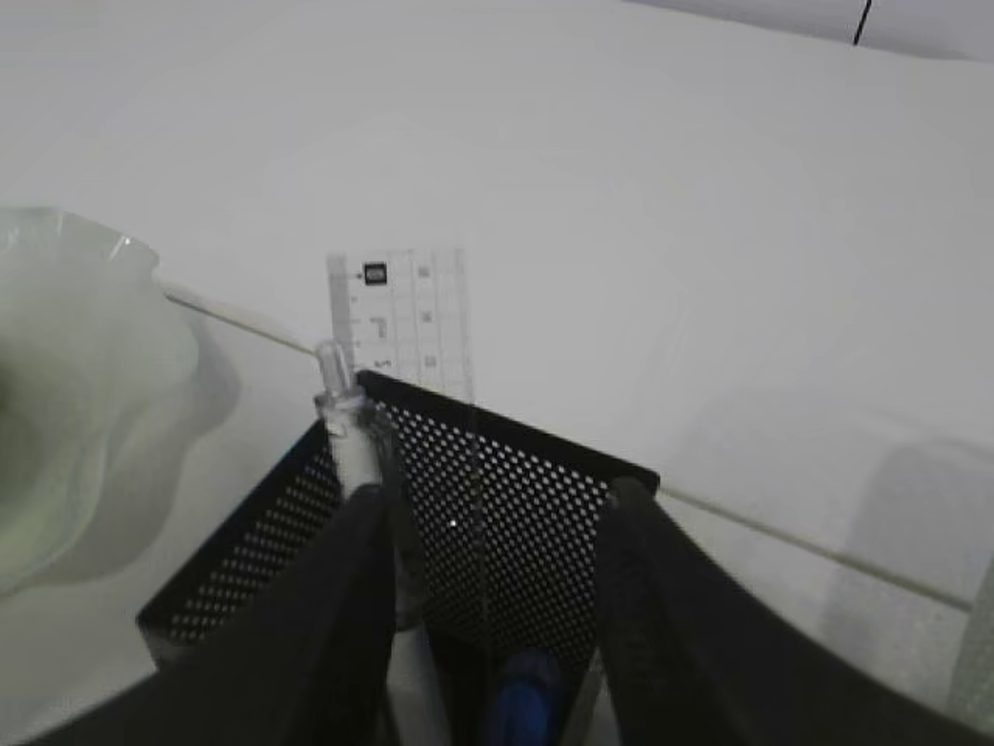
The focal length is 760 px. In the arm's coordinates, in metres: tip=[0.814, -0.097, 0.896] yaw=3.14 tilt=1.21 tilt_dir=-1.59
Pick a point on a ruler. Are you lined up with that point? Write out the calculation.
Ruler: pixel (398, 302)
Going straight down, the gripper lands at: (472, 708)
Gap right in the picture ~ -0.019 m
Gap up in the picture ~ 0.054 m
Picture right, in the arm's axes = (cos(yaw), sin(yaw)) = (cos(3.14), sin(3.14)) = (-1.000, 0.002)
Picture up, in the arm's axes = (-sin(yaw), cos(yaw)) = (-0.002, -1.000)
Move = gap right * picture right + gap up * picture up = -0.019 * (-1.000, 0.002) + 0.054 * (-0.002, -1.000) = (0.019, -0.054) m
Target = tip + move = (0.814, -0.097) + (0.019, -0.054) = (0.833, -0.151) m
Distance to move = sqrt(0.019**2 + (-0.054)**2) = 0.057 m
Lined up (within 0.02 m)? 0.057 >= 0.02, so no
